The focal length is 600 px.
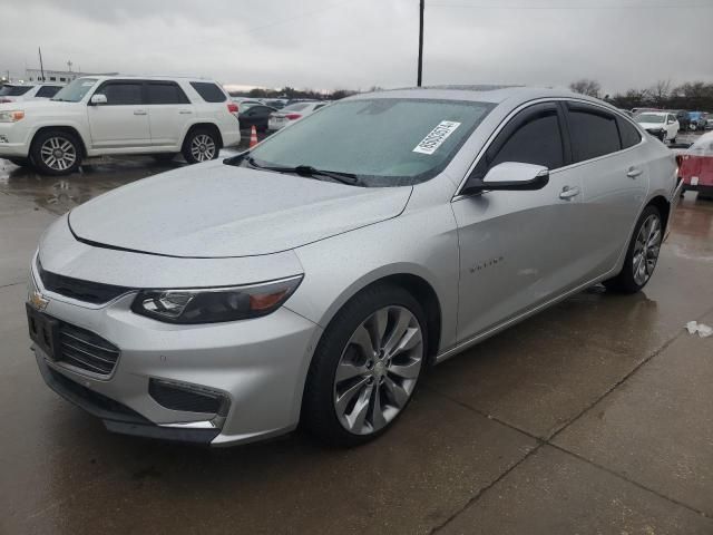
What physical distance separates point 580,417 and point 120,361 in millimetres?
2217

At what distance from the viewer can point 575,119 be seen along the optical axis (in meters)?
3.88

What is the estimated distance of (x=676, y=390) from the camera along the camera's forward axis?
10.9 feet

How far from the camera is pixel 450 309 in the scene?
2932 millimetres

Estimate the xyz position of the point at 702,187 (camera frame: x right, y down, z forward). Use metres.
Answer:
(5.70, -1.31, 9.81)

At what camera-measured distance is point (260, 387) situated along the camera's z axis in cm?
221

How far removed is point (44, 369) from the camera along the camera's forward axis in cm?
257

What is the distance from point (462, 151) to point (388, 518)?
5.83ft

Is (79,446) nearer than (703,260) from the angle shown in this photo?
Yes

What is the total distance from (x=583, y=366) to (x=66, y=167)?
9.81 meters

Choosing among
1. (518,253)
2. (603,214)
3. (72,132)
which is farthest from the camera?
(72,132)

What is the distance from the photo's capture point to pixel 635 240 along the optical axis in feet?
14.9

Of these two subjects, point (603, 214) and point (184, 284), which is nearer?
point (184, 284)

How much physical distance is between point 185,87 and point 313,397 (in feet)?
34.6

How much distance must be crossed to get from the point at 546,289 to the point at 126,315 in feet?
8.07

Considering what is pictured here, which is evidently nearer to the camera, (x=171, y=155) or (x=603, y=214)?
(x=603, y=214)

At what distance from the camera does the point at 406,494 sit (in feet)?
7.93

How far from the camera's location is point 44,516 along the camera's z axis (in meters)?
2.26

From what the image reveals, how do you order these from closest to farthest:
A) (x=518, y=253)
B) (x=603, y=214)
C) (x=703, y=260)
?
(x=518, y=253) → (x=603, y=214) → (x=703, y=260)

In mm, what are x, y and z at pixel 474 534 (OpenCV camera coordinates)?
(435, 988, 2205)

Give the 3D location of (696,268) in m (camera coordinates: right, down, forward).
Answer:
(3.29, 0.01, 5.75)

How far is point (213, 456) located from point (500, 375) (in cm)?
171

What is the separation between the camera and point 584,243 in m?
3.84
